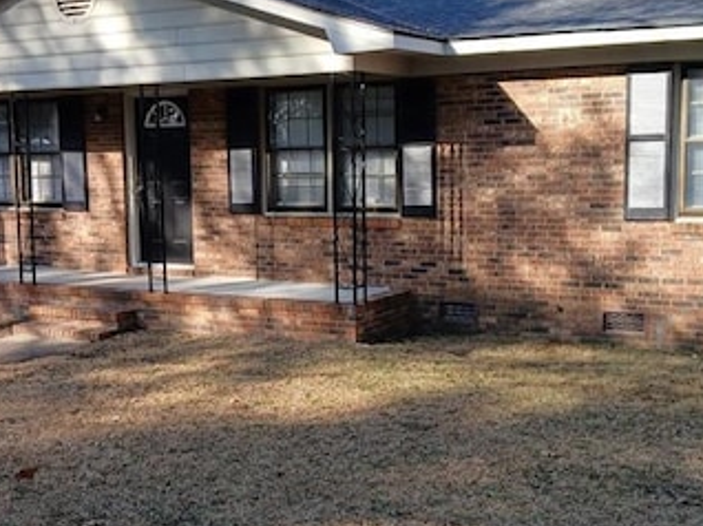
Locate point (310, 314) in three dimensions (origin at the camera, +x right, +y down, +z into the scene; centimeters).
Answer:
(-37, 47, 1011)

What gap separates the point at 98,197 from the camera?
1283 cm

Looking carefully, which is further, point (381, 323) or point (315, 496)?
point (381, 323)

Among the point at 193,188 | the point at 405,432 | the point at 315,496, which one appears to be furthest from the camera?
the point at 193,188

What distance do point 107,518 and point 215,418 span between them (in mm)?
2084

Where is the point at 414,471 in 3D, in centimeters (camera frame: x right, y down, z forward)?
(35, 117, 623)

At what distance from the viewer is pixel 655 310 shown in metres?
9.87

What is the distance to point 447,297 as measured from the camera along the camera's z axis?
10.8 m

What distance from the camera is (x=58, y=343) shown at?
34.7 ft

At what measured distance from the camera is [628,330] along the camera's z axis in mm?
10042

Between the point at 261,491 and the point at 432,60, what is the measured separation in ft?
18.6

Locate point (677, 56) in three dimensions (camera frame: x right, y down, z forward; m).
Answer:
(2.73, -1.73, 9.46)

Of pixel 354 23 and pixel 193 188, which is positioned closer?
pixel 354 23

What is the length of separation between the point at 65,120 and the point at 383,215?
13.7ft

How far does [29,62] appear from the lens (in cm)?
1159

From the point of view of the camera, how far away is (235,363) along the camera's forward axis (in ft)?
30.4

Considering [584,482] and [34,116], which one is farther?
[34,116]

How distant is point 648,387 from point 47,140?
797 cm

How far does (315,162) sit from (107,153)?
106 inches

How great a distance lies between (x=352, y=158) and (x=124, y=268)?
10.4 ft

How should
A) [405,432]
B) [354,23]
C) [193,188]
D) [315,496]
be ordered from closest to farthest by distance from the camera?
[315,496] < [405,432] < [354,23] < [193,188]

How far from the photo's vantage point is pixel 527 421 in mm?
7377

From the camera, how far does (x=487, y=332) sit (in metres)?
10.6
